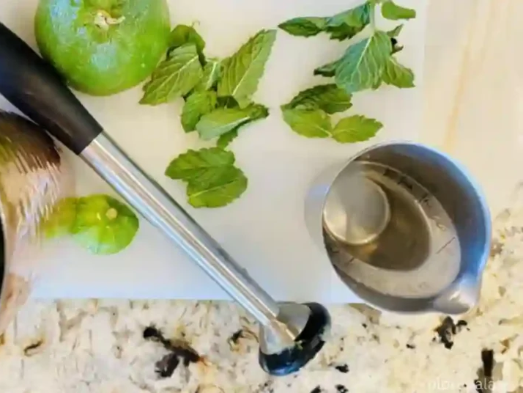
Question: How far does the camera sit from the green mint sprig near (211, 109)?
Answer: 55.6 centimetres

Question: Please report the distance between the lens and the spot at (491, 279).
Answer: 58.5 centimetres

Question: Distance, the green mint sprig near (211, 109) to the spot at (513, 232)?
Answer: 15.9 centimetres

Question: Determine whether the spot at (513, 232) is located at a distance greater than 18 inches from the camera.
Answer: yes

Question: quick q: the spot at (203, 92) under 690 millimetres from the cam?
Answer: yes

